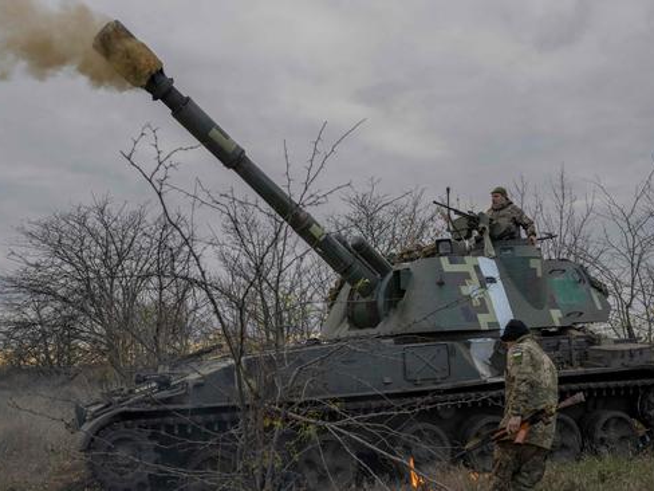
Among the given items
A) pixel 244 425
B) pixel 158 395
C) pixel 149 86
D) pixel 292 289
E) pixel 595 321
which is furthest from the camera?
pixel 595 321

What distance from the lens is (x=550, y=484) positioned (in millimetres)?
7795

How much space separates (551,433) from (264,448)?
2996 millimetres

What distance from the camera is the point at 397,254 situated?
1171 centimetres

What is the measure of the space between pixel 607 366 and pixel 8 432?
42.7 feet

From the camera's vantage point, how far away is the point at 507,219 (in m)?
11.1

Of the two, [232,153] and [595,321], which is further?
[595,321]

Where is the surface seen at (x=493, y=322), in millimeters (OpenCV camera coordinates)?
(2074, 958, 10104)

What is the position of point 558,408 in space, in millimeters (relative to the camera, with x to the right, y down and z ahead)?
(1922, 1354, 6740)

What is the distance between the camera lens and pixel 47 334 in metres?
23.6

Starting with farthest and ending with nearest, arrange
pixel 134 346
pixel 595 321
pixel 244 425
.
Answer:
pixel 134 346 → pixel 595 321 → pixel 244 425

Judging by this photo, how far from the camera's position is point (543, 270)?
10.8 metres

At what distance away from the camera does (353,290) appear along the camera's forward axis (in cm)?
1084

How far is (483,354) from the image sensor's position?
983 cm

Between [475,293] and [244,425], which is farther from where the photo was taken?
[475,293]

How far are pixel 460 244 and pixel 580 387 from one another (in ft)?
8.16

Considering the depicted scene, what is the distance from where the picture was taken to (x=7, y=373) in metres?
35.5

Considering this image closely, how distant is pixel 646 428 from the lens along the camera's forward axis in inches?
418

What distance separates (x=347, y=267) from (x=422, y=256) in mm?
1487

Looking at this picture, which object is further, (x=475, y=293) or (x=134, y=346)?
(x=134, y=346)

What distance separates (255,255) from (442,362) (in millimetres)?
5555

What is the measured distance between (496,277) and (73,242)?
17.0 meters

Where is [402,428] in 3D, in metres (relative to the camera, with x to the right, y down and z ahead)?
(0.91, 2.20, 9.79)
